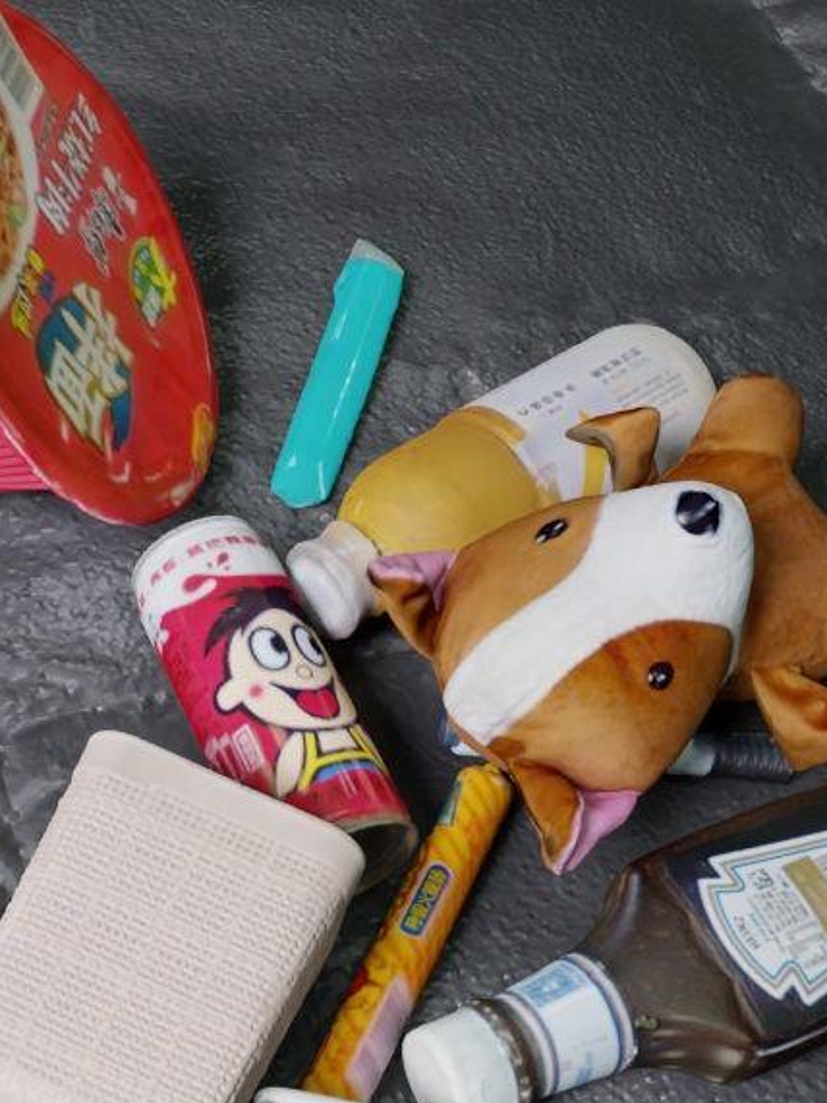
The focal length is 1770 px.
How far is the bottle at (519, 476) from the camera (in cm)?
66.7
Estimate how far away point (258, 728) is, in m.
0.577
